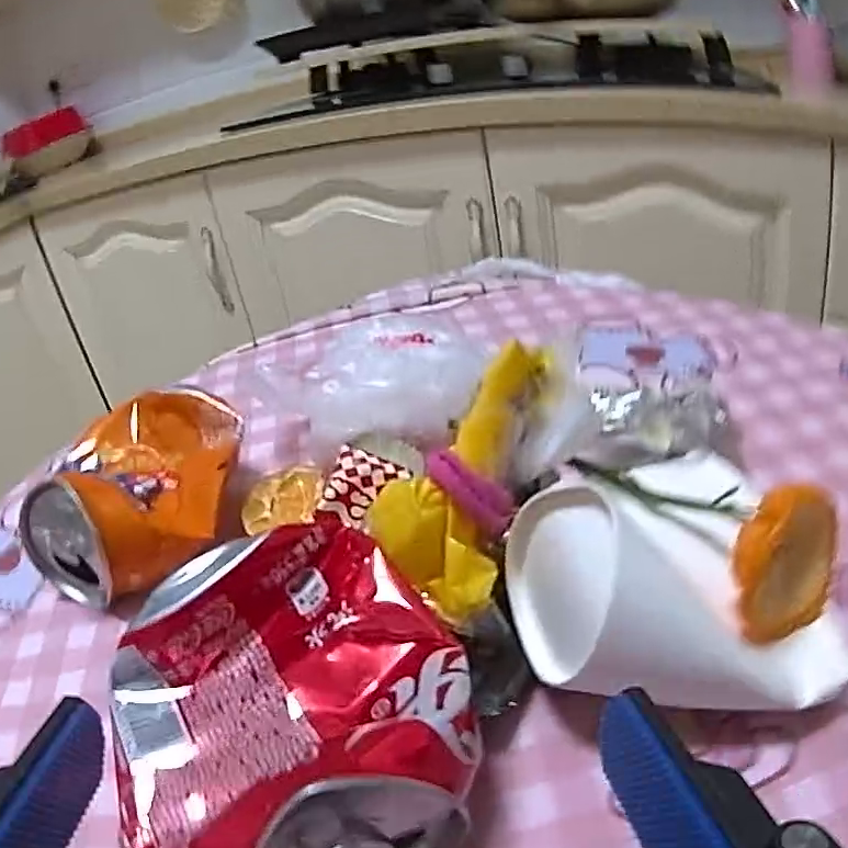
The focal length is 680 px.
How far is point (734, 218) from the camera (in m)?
0.619
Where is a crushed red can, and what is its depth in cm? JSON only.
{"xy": [297, 752], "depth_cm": 13.7}
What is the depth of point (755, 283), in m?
0.656
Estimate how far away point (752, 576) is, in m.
0.147
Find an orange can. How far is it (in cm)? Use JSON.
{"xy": [126, 509], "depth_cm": 23.5}
